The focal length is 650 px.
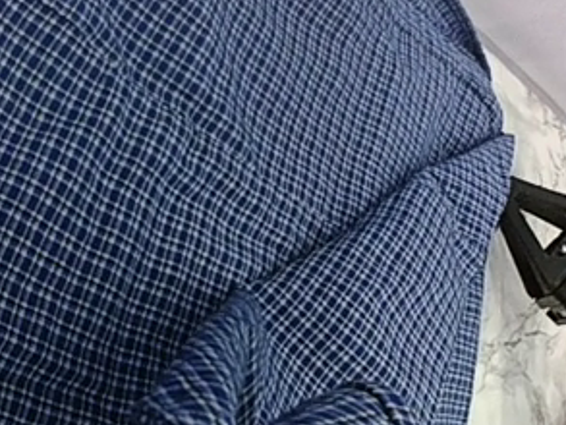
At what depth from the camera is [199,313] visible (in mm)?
253

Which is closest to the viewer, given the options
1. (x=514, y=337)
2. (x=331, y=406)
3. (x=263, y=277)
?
(x=331, y=406)

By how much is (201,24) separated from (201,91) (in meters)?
0.028

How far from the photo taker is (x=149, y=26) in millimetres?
246

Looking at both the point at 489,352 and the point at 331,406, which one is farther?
the point at 489,352

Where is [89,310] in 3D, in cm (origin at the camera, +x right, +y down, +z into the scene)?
(-6.7, 3.3, 21.6)

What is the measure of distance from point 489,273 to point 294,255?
0.211m

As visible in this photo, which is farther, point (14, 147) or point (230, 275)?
point (230, 275)

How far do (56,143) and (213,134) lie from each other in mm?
73

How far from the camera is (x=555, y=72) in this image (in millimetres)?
568

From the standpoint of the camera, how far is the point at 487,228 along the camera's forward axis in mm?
401

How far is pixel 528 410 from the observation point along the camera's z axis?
0.483 m

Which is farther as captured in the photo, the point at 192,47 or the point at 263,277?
the point at 263,277

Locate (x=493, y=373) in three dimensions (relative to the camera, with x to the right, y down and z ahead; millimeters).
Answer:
(151, 114, 440)

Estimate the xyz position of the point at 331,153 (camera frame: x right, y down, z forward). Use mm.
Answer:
(24, -29, 324)

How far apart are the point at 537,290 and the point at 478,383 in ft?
0.256

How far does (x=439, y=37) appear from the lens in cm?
40.9

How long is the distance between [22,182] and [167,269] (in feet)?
0.220

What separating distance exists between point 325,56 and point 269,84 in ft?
0.149

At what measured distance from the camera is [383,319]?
11.63 inches

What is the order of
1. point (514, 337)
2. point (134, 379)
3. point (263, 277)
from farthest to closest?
point (514, 337) → point (263, 277) → point (134, 379)

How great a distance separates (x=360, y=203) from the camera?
1.087 feet

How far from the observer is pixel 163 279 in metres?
0.242
